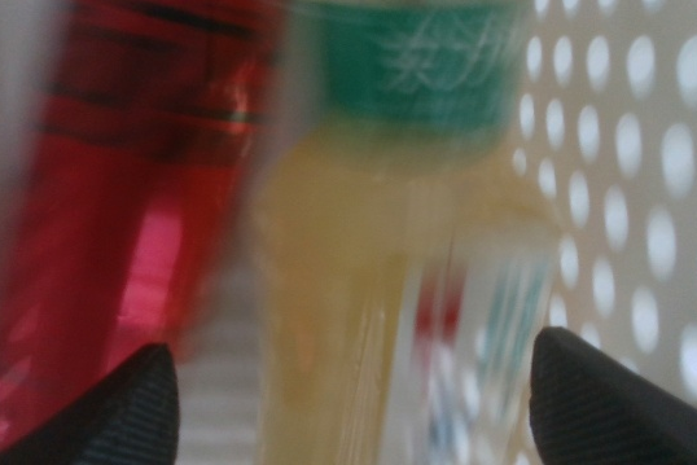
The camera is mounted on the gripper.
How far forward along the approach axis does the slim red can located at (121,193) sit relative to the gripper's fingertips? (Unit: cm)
Still 8.2 centimeters.
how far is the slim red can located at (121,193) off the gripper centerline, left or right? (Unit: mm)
75 millimeters left.
